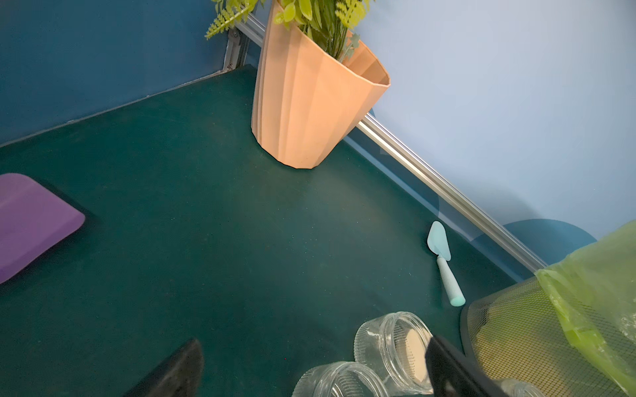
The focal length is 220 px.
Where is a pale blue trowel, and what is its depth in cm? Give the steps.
Pixel: (438, 243)
Opposite edges: (432, 224), (456, 306)
Size in the image = √((456 - 432)² + (306 - 224)²) = 85 px
True size ≈ 17.7 cm
Distance = focal length · true size / size in the image = 220 · 17.7 / 85 = 45.8 cm
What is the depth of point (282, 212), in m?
0.330
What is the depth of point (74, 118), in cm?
26.5
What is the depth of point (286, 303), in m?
0.264
